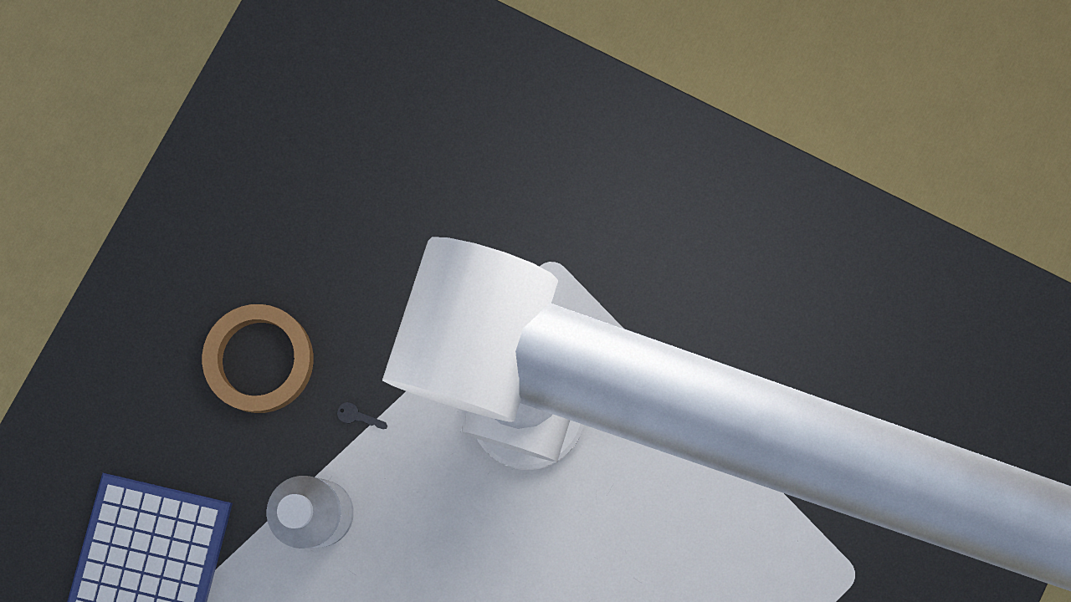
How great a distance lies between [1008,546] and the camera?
0.958m

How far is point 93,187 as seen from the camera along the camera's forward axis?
7.053 ft

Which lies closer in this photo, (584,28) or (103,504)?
(103,504)

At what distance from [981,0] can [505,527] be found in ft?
3.929

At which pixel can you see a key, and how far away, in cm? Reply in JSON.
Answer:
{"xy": [355, 415], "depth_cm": 147.4}

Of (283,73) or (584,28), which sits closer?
(283,73)

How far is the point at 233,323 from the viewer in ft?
4.819

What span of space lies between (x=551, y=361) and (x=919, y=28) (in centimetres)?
144.9

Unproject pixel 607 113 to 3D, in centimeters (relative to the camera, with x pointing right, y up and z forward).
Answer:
(7.3, 19.3, 152.4)

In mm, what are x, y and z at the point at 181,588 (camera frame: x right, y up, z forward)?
(-342, -278, 1437)

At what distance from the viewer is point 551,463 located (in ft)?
4.721

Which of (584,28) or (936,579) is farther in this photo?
(584,28)

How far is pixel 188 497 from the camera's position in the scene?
1453 mm

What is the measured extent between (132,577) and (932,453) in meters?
0.824

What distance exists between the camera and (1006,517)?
0.952m

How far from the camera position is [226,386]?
1.459 meters

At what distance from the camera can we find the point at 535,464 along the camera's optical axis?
143.5 centimetres

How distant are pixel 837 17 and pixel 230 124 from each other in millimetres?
1028
